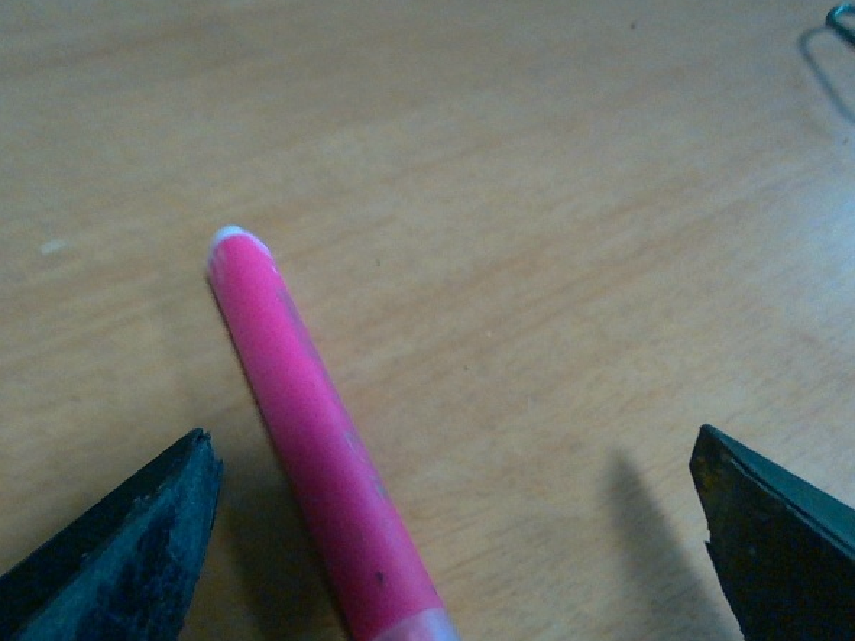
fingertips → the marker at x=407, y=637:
3.2 centimetres
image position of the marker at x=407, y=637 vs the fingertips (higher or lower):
lower
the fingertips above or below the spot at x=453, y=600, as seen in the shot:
above
